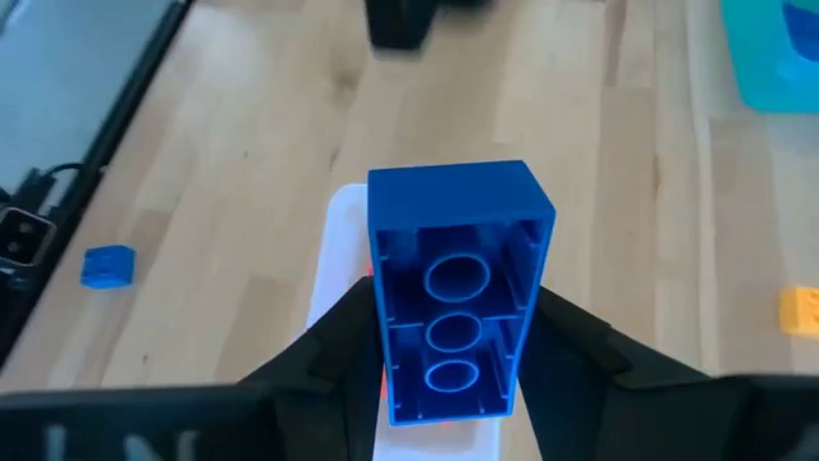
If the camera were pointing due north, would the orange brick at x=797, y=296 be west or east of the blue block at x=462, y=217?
east
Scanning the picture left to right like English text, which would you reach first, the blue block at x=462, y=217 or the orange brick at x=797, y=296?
the blue block
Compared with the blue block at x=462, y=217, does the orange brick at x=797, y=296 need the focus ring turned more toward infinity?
yes
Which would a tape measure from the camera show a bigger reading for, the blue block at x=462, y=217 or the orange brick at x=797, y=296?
the orange brick
